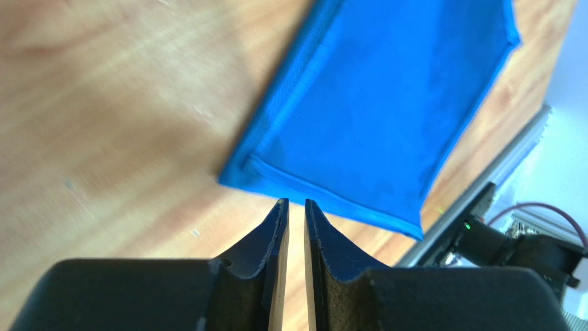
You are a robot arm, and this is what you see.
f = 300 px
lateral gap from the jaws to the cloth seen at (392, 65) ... 0.066 m to the right.
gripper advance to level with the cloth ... 0.108 m.
